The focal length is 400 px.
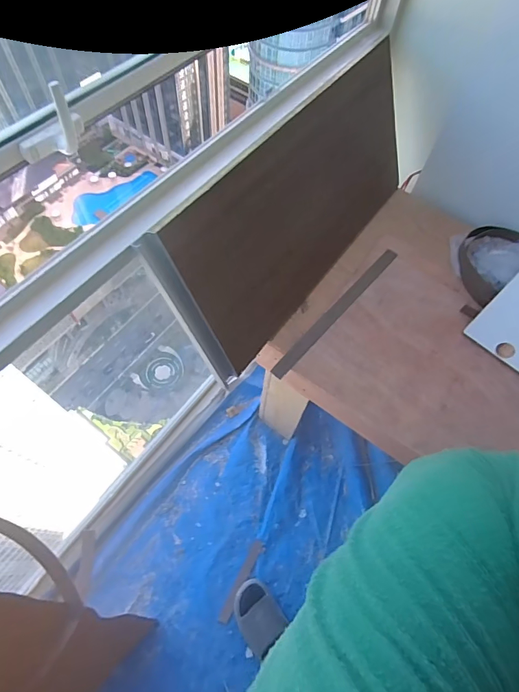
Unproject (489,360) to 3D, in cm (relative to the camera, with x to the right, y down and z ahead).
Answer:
(49.1, 3.0, 86.0)

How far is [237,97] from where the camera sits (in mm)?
750

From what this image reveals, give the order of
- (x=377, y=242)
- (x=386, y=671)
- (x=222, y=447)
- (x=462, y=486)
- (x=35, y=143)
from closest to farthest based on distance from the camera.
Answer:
(x=386, y=671), (x=462, y=486), (x=35, y=143), (x=377, y=242), (x=222, y=447)

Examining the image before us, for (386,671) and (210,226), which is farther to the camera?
(210,226)

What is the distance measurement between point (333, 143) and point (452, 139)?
437 millimetres

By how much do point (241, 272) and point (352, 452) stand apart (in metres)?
0.93

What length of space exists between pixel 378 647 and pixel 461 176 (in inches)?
48.70

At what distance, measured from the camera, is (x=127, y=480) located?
50.77 inches

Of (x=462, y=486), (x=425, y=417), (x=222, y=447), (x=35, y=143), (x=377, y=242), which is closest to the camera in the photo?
(x=462, y=486)

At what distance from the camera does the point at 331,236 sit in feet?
3.07

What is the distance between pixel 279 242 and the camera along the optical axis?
80.3cm

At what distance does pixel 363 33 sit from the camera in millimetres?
860

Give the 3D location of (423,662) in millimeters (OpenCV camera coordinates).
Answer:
(55, 105, 134)

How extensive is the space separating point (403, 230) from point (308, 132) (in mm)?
407

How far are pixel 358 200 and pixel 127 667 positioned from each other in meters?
1.43

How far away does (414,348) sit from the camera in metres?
0.87

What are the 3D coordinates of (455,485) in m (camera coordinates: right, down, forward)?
(0.092, 0.065, 0.189)

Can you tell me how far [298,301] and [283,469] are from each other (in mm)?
673

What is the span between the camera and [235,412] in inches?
56.41

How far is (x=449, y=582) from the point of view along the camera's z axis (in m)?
0.15

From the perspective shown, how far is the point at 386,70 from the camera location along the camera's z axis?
0.90 metres

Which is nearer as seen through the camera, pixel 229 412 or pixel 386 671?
pixel 386 671

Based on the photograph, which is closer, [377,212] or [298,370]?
[298,370]
